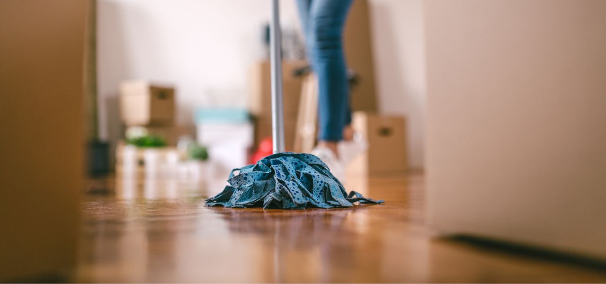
Query: what is distance of the green plant @ 147,141 to the camera
A) 0.97 m
B) 1.90 m
C) 7.33 m
D) 3.73 m
Result: D
Query: What's the range from the camera to the white sneaker @ 330,162?
A) 3.38 m
B) 2.27 m
Result: B
Query: The cardboard box @ 379,145 is less than 7.5 m from camera, true?
A) No
B) Yes
Result: B
Query: How far is pixel 105,112 from me, looking through this camera?
A) 26.12 m
B) 4.17 m
C) 14.17 m
D) 7.69 m
Result: B
Query: Does pixel 530,112 appear closer to the camera than pixel 225,64 in this picture?
A) Yes
B) No
Result: A
Query: Need depth of pixel 221,169 from the camera.
A) 3.98 m
B) 5.89 m
Result: A
